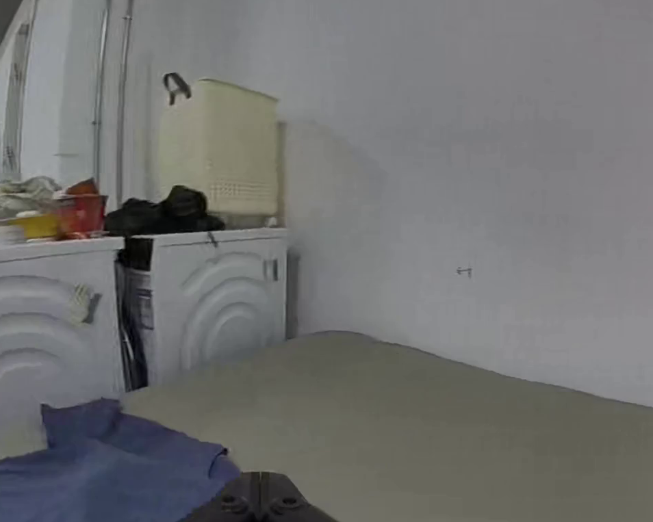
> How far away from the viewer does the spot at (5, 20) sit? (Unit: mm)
3688 mm
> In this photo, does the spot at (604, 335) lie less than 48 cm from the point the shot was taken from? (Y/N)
N
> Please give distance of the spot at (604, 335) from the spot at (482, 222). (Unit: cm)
48.2 cm
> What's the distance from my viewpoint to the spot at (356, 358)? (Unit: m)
1.074 m
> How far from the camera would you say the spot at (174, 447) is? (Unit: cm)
54.7 cm
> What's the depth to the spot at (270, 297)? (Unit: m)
1.292 m
